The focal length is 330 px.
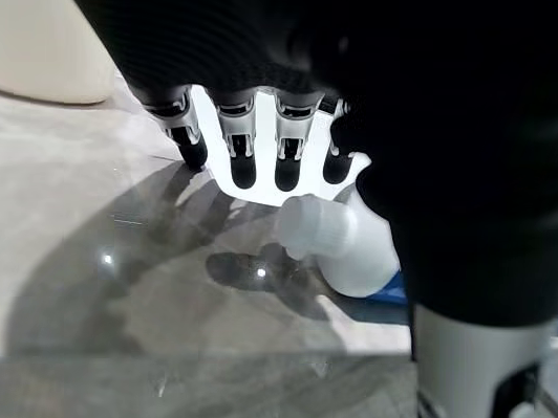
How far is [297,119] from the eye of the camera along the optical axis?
5.93 inches

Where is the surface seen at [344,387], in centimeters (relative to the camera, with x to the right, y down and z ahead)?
(3.4, 9.3, 16.5)

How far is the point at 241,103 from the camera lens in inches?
5.89

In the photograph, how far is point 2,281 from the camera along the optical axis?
4.91 inches

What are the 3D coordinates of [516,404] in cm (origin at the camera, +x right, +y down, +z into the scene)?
(4.6, 3.8, 6.2)

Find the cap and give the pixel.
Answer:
(316, 233)

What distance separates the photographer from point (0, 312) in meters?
0.117

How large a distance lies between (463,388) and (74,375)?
5.04 inches

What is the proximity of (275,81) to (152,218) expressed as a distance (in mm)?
99

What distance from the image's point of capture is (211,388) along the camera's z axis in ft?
0.459

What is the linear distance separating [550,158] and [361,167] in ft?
0.440

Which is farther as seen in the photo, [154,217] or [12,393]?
[154,217]

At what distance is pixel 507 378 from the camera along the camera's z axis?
59 millimetres

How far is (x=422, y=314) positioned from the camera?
2.50 inches

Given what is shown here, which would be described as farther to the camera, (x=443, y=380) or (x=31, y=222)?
(x=31, y=222)

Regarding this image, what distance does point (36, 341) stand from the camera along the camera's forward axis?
0.379 ft

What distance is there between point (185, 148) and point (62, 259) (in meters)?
0.086

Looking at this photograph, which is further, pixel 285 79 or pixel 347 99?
pixel 285 79
